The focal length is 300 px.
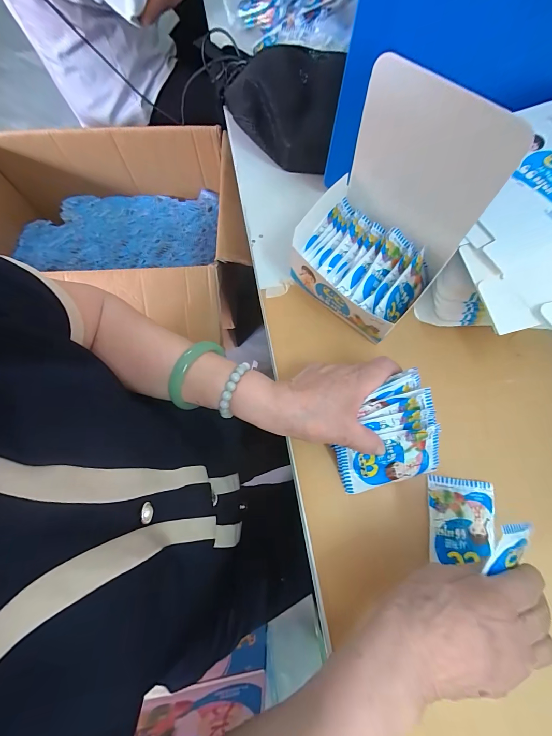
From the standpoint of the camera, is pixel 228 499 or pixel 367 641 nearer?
pixel 367 641

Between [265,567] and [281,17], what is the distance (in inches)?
34.72

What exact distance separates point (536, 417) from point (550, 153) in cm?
28.6

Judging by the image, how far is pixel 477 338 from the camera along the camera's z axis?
1.226ft

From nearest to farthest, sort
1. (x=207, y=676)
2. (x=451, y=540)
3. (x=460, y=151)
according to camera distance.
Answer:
(x=460, y=151)
(x=451, y=540)
(x=207, y=676)

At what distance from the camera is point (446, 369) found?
381 mm

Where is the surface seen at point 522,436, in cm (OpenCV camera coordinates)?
(28.7, 8.0, 35.5)

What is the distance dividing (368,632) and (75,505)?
22.7 centimetres

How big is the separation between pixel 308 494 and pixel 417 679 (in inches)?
6.47

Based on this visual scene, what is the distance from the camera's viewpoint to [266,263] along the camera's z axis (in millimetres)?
415

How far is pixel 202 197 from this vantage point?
774 mm

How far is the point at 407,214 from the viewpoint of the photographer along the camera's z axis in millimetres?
332

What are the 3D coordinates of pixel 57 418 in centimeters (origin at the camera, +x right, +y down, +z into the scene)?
(-15.0, 3.5, 20.9)

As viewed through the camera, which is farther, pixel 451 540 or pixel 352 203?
pixel 352 203

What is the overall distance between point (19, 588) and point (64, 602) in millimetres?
28

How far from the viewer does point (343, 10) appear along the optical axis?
0.455 metres

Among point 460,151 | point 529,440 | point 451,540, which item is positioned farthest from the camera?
point 529,440

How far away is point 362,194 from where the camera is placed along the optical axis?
0.350m

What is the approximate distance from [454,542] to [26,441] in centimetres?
37.5

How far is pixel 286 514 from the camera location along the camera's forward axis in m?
0.442

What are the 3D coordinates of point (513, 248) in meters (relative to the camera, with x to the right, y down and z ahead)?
(0.239, -0.120, 0.306)

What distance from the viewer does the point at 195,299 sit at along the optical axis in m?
0.557
